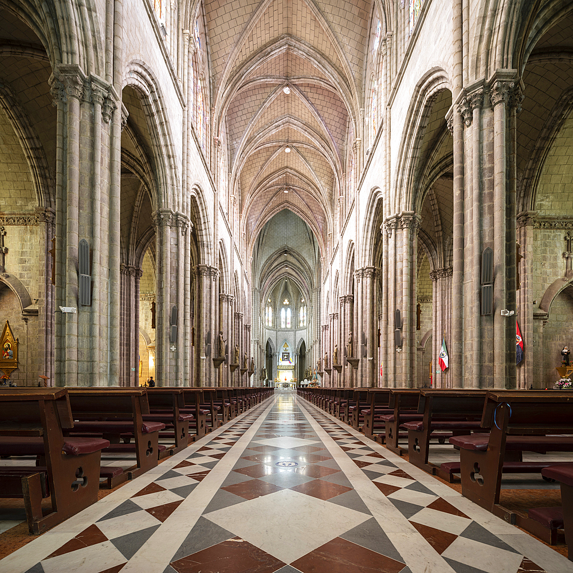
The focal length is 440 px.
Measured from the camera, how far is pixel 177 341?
13227mm

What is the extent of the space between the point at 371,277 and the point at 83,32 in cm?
1527

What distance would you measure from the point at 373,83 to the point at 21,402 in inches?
765

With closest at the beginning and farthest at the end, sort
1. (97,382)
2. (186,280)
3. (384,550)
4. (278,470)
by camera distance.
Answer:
(384,550), (278,470), (97,382), (186,280)

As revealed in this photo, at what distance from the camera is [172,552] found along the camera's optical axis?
2.57 meters

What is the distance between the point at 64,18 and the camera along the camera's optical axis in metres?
7.29

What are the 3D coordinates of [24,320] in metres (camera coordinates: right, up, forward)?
(-8.45, -1.10, 14.27)

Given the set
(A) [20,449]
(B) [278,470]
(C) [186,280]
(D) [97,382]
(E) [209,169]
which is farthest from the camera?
(E) [209,169]

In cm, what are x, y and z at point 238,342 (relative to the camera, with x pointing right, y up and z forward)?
(-356, -411, 3247)

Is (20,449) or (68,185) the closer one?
(20,449)

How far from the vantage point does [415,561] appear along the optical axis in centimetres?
247

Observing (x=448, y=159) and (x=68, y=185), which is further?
(x=448, y=159)

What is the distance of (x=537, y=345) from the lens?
14.8 meters

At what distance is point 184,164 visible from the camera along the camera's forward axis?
14695 millimetres

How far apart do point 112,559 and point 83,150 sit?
6755 mm

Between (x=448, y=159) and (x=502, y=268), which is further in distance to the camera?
(x=448, y=159)

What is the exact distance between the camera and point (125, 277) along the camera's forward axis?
2198 cm

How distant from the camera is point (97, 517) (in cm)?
317

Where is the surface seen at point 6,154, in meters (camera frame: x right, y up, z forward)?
(-8.95, 4.19, 14.09)

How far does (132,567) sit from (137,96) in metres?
13.0

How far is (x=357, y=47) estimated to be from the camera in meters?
19.6

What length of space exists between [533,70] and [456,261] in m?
7.82

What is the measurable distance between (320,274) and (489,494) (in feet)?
141
